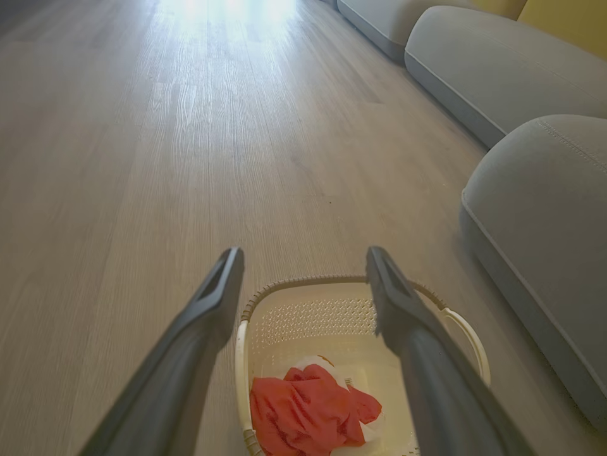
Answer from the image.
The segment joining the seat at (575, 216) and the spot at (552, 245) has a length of sixty-one millimetres.
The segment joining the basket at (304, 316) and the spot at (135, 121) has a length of seven hundred ninety-eight millimetres.
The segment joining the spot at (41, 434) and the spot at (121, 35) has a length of one thousand five hundred fifty-six millimetres.
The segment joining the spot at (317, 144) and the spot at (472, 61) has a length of seven hundred thirty-four millimetres.
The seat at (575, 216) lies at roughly four hundred sixty-nine millimetres from the camera.
